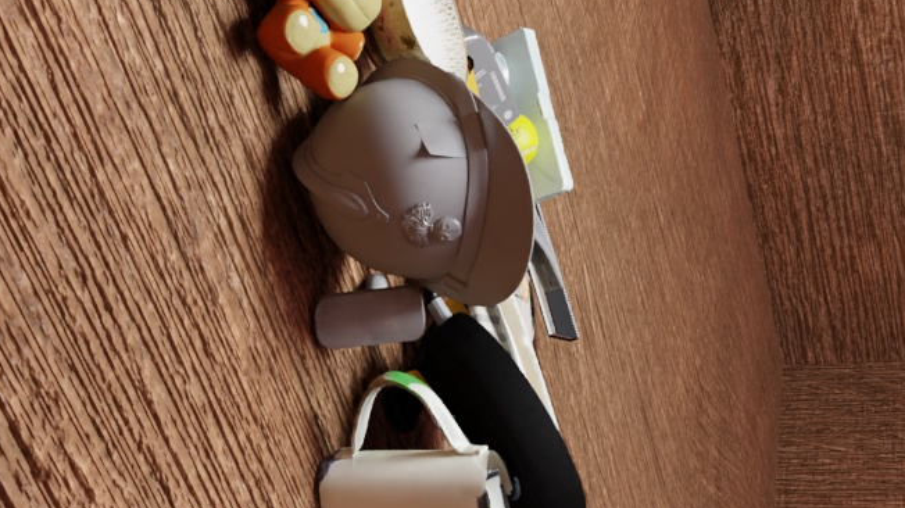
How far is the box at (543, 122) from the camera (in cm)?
146.4
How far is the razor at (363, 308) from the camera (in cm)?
109.0
